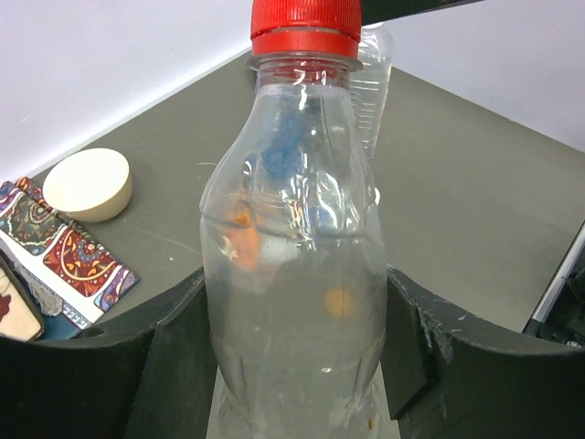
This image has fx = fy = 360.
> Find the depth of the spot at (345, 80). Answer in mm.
98 mm.
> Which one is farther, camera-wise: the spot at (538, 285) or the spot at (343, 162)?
The spot at (538, 285).
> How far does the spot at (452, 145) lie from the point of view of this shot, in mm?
611 mm.
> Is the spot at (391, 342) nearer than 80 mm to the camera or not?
No.
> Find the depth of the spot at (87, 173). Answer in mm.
530 mm.
